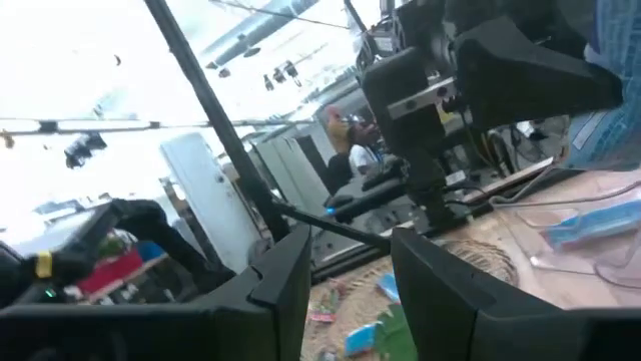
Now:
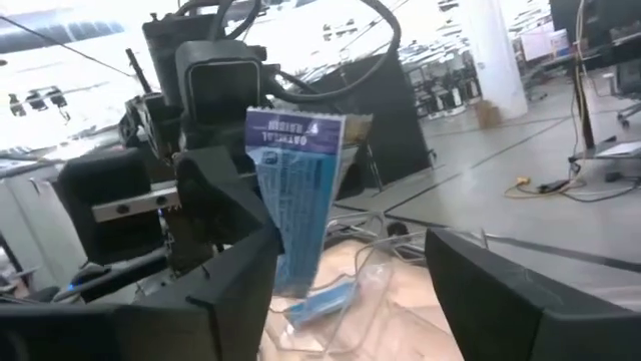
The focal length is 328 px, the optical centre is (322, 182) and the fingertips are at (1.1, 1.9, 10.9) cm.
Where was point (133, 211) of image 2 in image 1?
[419, 105]
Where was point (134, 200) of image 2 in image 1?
[418, 95]
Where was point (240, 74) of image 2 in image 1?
out of view
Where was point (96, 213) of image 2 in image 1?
[391, 111]
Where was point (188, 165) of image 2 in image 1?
[470, 46]
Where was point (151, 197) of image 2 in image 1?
[432, 89]
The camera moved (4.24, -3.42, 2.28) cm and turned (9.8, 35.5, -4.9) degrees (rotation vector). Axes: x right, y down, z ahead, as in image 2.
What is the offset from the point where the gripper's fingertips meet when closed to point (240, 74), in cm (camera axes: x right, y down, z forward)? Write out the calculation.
Same point in image 1: out of view, so can't triangulate
Estimated depth ~ 20.9 cm
Right of the camera = (x - centre x) * depth / focal length = (240 - 322) * 20.9 / 328 = -5.2 cm
Down from the camera = (y - centre y) * depth / focal length = (74 - 182) * 20.9 / 328 = -6.9 cm
From the fingertips = (right, down, depth) - fingertips = (-5.2, -6.9, 20.9) - (1.1, 1.9, 10.9) = (-6.3, -8.8, 10.0) cm
Would closing now pinch that exact spot? no
